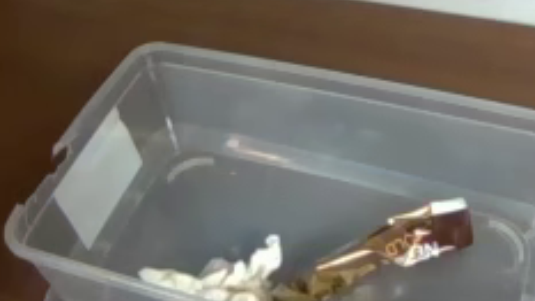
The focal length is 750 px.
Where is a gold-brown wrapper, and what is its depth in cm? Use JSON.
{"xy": [423, 233], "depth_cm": 49.9}
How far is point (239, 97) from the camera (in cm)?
54.2
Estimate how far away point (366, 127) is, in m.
0.53
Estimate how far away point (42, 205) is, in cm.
44.9
